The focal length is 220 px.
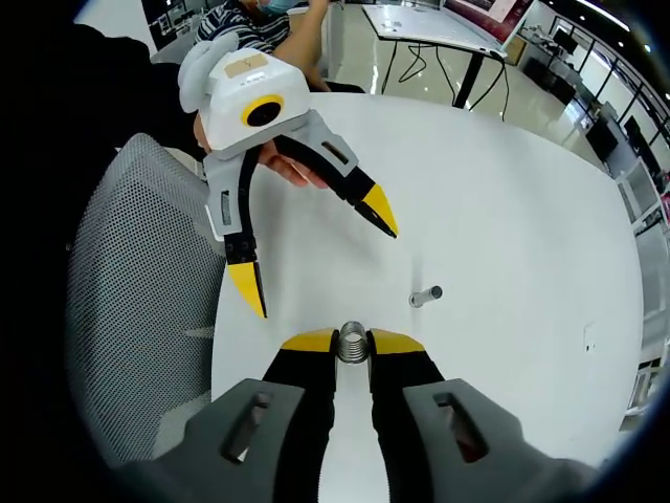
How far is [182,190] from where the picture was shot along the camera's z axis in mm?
206

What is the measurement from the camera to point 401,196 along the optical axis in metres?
0.286

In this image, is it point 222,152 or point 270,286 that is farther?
point 270,286

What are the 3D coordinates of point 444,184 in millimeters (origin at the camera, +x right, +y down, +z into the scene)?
(149, -85, 295)

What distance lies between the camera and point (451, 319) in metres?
0.221

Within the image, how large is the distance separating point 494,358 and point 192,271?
0.385 metres

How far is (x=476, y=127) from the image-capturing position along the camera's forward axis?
0.345 m

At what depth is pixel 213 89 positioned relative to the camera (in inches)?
3.30

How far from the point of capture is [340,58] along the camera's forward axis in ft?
5.553

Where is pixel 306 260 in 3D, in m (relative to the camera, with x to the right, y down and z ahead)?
(-0.041, 0.020, 0.248)

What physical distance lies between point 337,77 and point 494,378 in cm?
210.7

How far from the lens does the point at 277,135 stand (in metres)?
0.144

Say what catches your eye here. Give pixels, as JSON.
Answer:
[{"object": "held spring", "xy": [354, 344]}]

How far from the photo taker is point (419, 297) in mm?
203

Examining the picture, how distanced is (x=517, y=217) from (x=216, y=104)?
0.396m

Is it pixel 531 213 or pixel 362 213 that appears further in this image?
pixel 531 213

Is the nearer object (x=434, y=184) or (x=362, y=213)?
(x=362, y=213)

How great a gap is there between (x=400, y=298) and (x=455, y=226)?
0.125 metres
